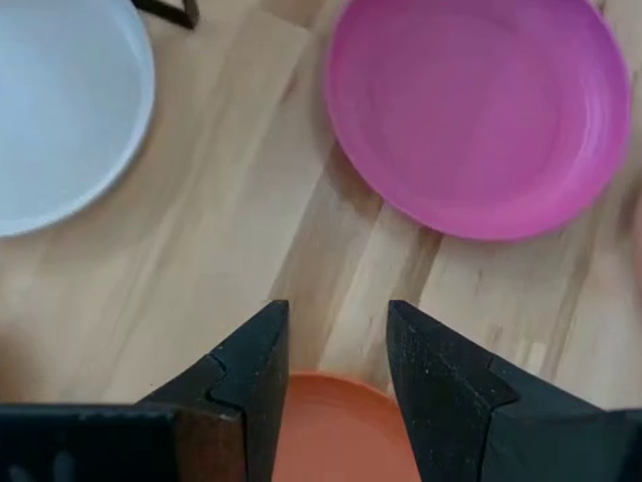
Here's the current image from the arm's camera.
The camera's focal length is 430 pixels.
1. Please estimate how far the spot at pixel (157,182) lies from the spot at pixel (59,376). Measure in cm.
I get 12.8 centimeters.
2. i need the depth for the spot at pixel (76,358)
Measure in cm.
Around 24.7 centimeters.
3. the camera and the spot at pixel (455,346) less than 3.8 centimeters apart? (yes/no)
no
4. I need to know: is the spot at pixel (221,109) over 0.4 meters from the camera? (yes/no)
no
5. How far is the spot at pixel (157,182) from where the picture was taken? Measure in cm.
Around 26.7 centimeters.
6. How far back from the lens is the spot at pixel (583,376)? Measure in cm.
It's roughly 28.1 centimeters from the lens.
